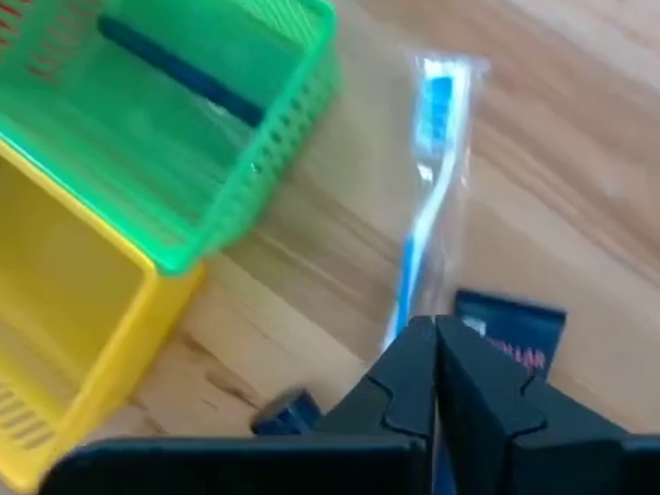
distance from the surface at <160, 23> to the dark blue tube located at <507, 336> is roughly 0.22 m
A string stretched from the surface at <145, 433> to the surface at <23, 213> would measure 0.13 m.
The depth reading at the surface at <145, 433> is 0.26 m.
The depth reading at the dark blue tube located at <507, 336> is 0.19 m.
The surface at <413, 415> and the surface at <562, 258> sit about 0.16 m from each other.
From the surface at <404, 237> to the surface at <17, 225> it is 0.21 m.
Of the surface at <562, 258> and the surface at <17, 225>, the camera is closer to the surface at <562, 258>.
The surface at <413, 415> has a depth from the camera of 0.06 m.
